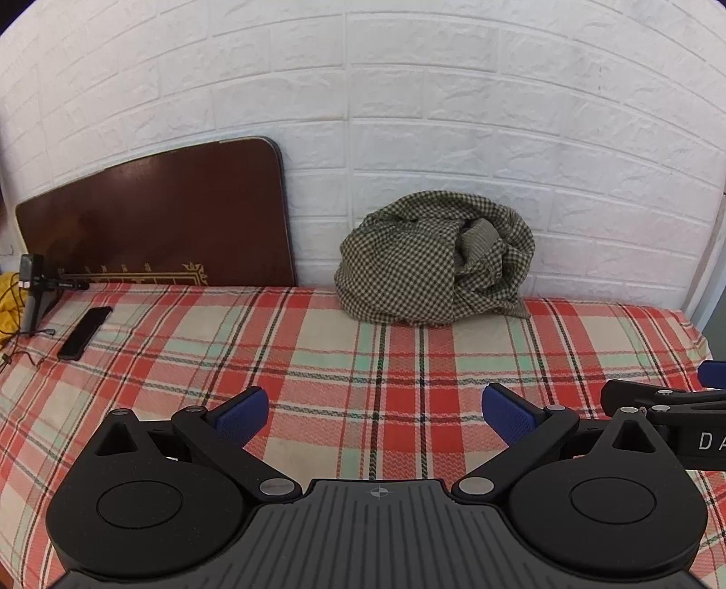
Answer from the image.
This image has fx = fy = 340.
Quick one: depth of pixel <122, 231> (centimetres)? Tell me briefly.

Roughly 49.8 centimeters from the viewpoint.

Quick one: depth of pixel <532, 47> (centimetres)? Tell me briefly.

Roughly 30.5 centimeters from the viewpoint.

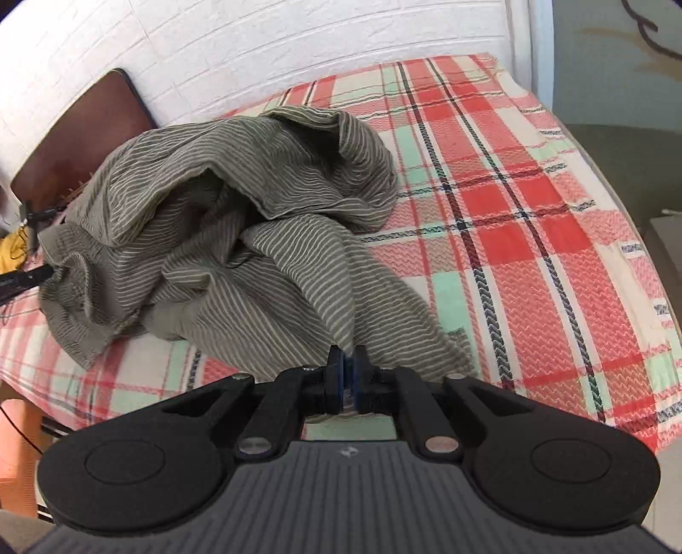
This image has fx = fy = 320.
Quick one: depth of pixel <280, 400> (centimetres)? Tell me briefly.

Roughly 7.5 centimeters from the viewpoint.

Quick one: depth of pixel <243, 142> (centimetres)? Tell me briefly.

Roughly 18.1 centimeters from the viewpoint.

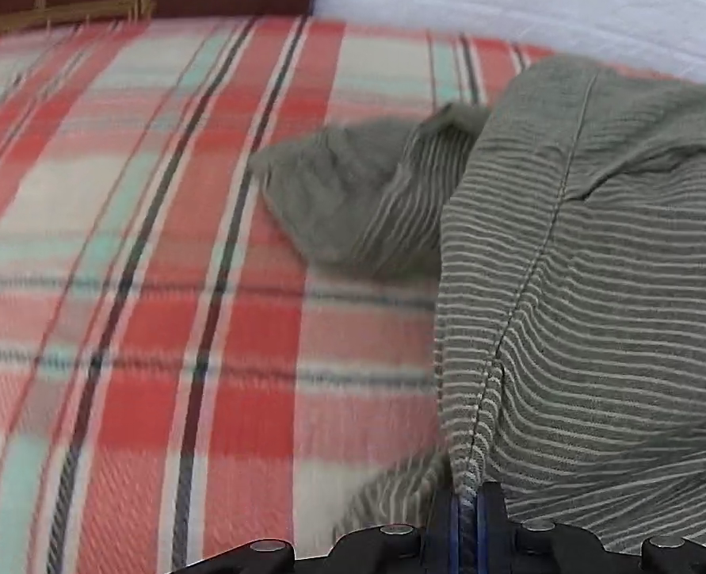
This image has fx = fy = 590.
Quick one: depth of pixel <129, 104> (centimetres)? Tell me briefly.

Roughly 42.1 centimeters from the viewpoint.

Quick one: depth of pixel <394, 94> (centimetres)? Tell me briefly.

Roughly 44.4 centimeters from the viewpoint.

